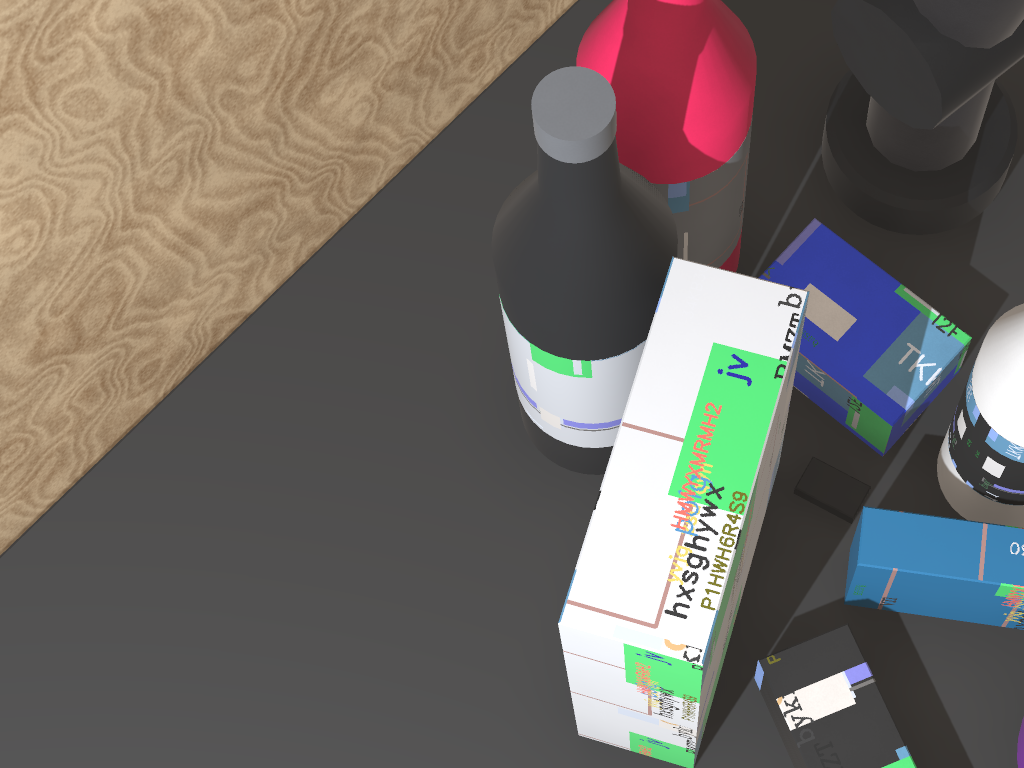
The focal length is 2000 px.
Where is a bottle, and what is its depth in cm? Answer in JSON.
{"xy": [579, 272], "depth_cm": 78.1}
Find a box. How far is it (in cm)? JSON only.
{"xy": [865, 339], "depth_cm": 94.3}
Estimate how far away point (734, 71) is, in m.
0.82
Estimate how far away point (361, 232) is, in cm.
103.1
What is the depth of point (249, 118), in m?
1.19
